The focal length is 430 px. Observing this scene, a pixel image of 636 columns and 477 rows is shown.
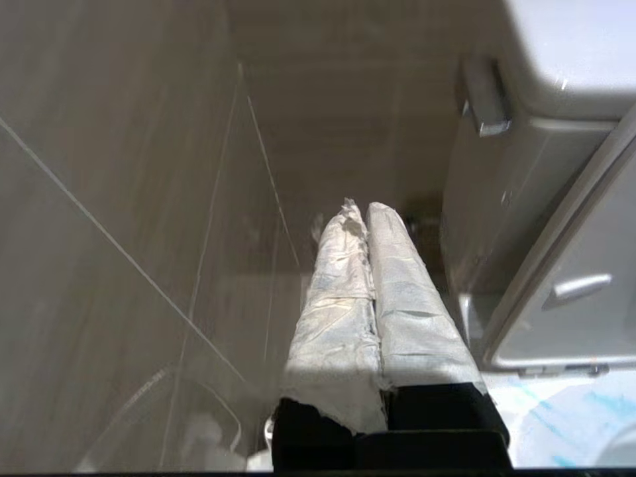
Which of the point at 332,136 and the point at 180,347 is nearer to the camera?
the point at 180,347

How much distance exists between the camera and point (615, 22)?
342 millimetres

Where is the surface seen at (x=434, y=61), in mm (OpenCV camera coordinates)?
(154, -232, 567)

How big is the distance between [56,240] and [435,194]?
2.154 feet

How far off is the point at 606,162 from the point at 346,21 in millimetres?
354

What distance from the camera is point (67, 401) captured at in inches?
8.85

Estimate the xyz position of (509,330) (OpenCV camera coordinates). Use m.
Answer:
(0.184, 0.088, 0.409)

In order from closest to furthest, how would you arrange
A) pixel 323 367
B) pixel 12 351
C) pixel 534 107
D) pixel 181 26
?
pixel 323 367
pixel 12 351
pixel 534 107
pixel 181 26

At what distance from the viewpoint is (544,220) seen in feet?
1.28

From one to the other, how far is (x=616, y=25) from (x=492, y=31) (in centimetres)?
9.2

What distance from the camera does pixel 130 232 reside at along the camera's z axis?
0.981ft

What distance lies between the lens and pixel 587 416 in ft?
1.54

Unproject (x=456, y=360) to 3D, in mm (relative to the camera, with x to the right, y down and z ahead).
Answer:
(27, 24, 84)

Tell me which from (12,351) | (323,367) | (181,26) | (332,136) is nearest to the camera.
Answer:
(323,367)

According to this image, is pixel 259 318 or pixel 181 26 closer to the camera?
pixel 181 26

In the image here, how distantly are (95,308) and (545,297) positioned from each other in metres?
0.34

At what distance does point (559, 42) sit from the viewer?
33.2cm

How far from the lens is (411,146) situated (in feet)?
2.25

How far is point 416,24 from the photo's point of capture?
52.5 cm

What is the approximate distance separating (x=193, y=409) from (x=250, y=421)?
0.741ft

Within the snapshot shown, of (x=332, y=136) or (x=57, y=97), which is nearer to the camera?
(x=57, y=97)

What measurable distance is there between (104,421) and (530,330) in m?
0.37

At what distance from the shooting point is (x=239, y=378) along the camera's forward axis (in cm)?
56.2
